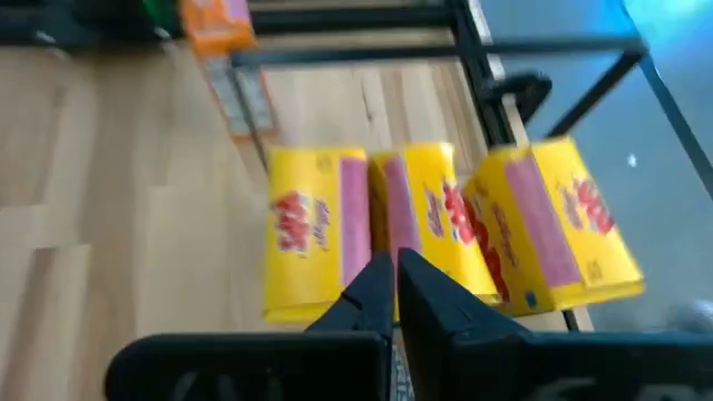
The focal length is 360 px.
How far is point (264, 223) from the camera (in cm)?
31.6
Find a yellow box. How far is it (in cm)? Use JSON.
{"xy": [555, 252], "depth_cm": 14.1}
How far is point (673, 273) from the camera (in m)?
1.258
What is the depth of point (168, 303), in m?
0.285
